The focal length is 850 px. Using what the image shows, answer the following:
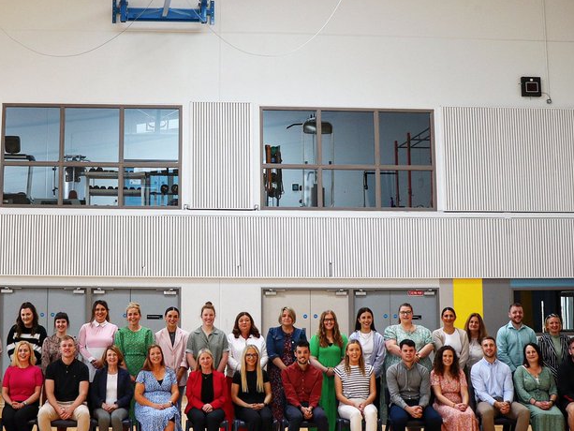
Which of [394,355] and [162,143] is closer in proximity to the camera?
[394,355]

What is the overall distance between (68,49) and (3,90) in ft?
4.21

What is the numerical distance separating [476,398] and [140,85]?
7.60m

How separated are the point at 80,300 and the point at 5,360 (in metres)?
1.57

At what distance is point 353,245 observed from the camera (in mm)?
14179

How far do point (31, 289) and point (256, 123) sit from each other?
4564 millimetres

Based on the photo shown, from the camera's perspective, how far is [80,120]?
13761 millimetres

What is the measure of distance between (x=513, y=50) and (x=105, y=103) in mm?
6986

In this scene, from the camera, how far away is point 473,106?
14807 mm

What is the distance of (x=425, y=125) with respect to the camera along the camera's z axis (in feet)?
48.5

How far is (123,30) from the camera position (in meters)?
14.0

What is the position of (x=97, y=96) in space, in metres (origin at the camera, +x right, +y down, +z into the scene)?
(-3.11, -1.97, 13.77)

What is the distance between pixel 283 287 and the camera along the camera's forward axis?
1407 cm

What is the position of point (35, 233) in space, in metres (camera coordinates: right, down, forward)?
(-4.03, 0.30, 13.35)

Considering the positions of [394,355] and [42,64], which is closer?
[394,355]

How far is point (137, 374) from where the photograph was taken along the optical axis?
8.78 m

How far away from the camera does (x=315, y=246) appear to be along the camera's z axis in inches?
554

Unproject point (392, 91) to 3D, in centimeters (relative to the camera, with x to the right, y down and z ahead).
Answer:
(176, -209, 1460)

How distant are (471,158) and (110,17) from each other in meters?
6.47

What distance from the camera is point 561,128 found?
15015 mm
